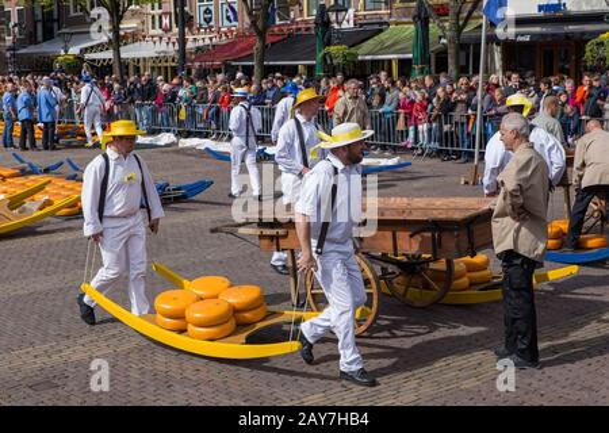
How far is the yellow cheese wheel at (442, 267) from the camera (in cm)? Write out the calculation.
Endpoints: (429, 269), (466, 269)
True size: about 34.6 cm
Size in the image = 466 - 429 = 37 px
Focal length: about 950 px
Depth = focal length * true size / size in the image = 950 * 34.6 / 37 = 888.4 cm
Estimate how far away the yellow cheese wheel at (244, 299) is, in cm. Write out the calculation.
Endpoints: (218, 297), (263, 291)
True size: about 36.1 cm
Size in the image = sqrt((263 - 218)^2 + (297 - 291)^2) = 45 px
Depth = focal length * true size / size in the image = 950 * 36.1 / 45 = 762.1 cm
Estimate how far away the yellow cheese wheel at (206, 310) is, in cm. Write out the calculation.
Endpoints: (185, 317), (232, 307)
True size: about 37.0 cm
Size in the image = sqrt((232 - 185)^2 + (317 - 307)^2) = 48 px
Depth = focal length * true size / size in the image = 950 * 37.0 / 48 = 732.3 cm
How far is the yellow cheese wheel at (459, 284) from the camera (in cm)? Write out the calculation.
Endpoints: (452, 283), (469, 283)
True size: about 16.6 cm
Size in the image = 469 - 452 = 17 px
Depth = focal length * true size / size in the image = 950 * 16.6 / 17 = 927.6 cm
